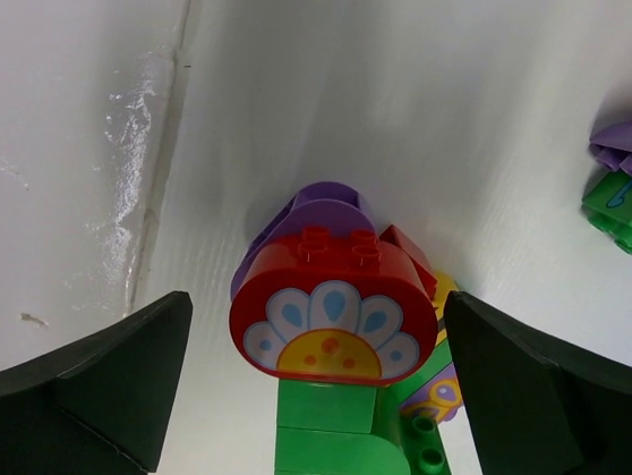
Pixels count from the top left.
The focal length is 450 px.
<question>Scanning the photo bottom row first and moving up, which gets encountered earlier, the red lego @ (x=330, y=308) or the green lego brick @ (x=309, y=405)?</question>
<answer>the green lego brick</answer>
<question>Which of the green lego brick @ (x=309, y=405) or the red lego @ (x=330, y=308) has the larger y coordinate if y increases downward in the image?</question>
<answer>the green lego brick</answer>
